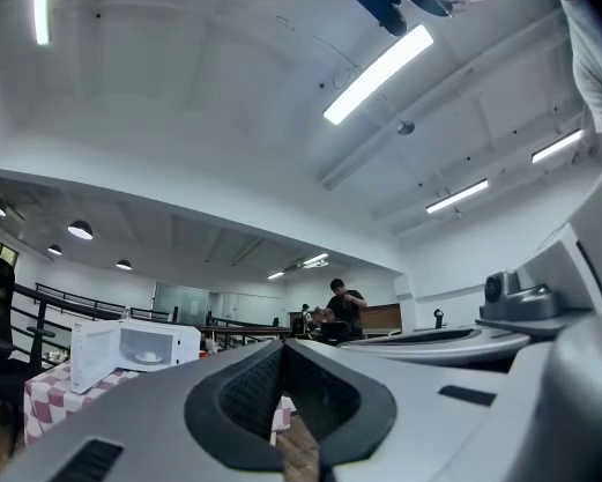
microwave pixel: (132,349)
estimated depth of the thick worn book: Thick worn book not visible
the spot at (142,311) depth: 3.86 m
